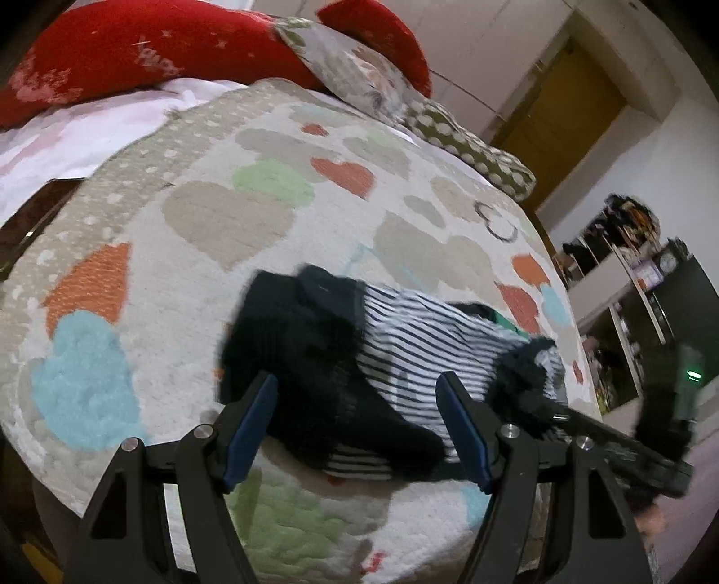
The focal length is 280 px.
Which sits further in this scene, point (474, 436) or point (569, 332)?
point (569, 332)

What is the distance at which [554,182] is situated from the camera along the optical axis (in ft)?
7.49

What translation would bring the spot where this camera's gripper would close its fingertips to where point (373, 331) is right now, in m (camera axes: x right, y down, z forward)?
(0.011, -0.016, 0.043)

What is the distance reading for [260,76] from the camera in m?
0.44

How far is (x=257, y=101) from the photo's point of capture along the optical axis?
14.93 inches

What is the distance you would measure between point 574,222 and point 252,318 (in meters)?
3.08

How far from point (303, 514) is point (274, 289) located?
13.5cm

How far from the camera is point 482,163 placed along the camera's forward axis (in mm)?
628

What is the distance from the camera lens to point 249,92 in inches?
15.07

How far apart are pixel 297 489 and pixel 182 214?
230mm

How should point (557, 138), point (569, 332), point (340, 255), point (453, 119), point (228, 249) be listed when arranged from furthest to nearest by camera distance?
point (557, 138)
point (453, 119)
point (569, 332)
point (340, 255)
point (228, 249)

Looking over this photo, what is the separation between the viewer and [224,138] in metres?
0.28

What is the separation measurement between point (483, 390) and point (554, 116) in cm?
306.1

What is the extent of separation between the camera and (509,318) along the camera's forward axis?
1.032ft

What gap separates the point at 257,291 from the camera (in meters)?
0.15

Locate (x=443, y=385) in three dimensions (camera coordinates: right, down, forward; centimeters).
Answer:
(3.6, 3.4, 10.6)

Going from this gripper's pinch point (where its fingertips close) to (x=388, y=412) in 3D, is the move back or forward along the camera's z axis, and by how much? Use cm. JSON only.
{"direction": "forward", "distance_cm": 2.1}

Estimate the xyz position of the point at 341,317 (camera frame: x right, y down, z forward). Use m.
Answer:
(-0.009, 0.009, 0.155)

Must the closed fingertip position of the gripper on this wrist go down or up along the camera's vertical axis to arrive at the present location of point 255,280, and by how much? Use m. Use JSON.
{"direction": "up", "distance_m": 0.048}

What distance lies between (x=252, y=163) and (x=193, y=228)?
5.08 inches

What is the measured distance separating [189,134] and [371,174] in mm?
263

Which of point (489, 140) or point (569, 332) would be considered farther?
point (489, 140)

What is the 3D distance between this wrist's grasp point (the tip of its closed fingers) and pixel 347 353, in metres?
0.02

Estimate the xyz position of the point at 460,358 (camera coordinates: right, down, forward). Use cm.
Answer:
(8.6, 4.7, 21.5)

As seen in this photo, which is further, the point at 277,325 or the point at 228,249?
the point at 228,249

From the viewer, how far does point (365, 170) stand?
1.209 ft

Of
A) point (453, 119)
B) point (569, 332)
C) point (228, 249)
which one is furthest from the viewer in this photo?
point (453, 119)
